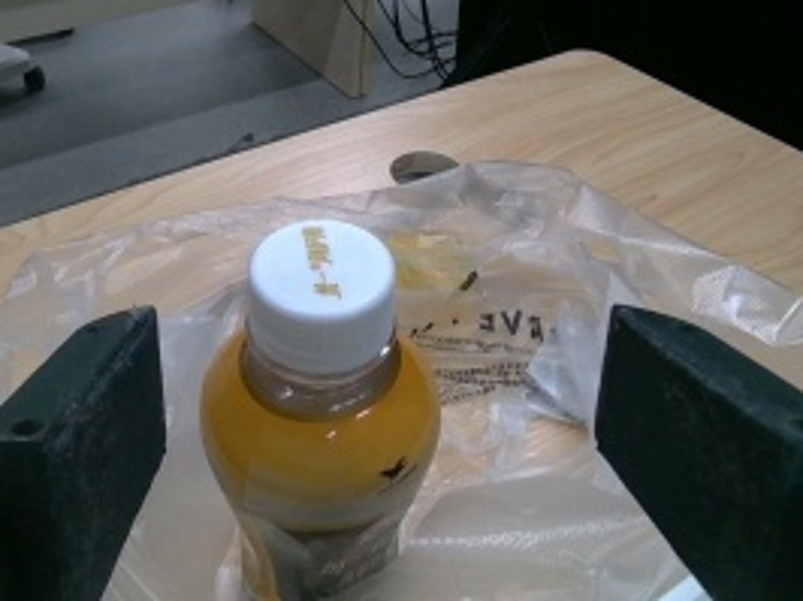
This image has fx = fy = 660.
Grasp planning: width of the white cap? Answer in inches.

1.1 in

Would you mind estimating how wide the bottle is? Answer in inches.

2.1 in

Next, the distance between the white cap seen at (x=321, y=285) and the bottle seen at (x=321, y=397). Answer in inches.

1.0 in

